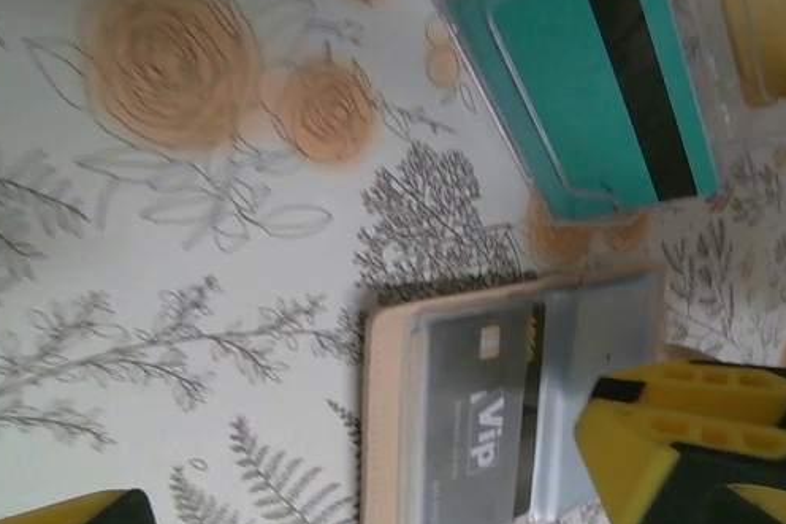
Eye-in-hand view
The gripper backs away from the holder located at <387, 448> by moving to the right.
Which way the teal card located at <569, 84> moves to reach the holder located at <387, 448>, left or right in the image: left.
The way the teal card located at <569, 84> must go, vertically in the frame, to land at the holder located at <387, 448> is down.
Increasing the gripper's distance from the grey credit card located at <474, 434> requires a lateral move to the left.
